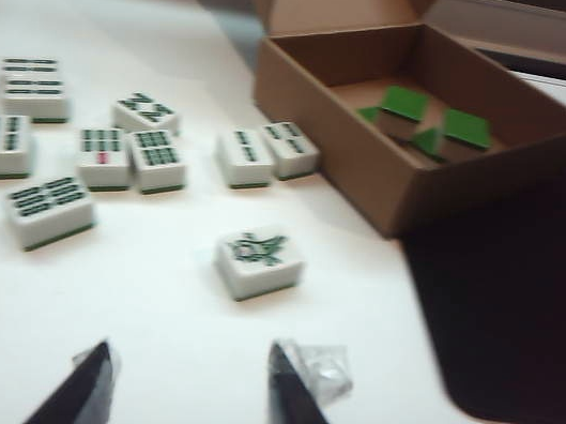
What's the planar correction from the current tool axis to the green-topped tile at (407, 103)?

0.141 metres to the right, 0.063 metres down

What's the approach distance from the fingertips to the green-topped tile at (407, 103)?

0.299 metres

